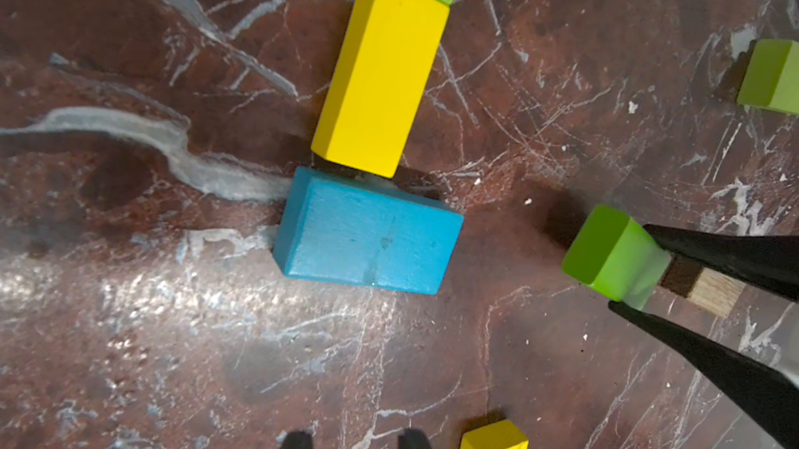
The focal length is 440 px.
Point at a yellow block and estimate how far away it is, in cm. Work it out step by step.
Position in the image: (395, 25)
Opposite edges: (338, 60), (424, 86)
Size in pixels = sqrt((424 - 338)^2 + (86 - 60)^2) = 90 px
Real size ≈ 2.7 cm
Distance = focal length * real size / size in pixels = 440 * 2.7 / 90 = 13.2 cm
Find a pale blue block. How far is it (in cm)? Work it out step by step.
Position in the image: (361, 234)
Opposite edges: (357, 285), (378, 186)
Size in pixels = sqrt((378 - 357)^2 + (285 - 186)^2) = 101 px
Real size ≈ 3.1 cm
Distance = focal length * real size / size in pixels = 440 * 3.1 / 101 = 13.5 cm
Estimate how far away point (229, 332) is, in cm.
14.4
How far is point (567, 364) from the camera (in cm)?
23.6
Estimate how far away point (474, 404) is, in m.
0.211
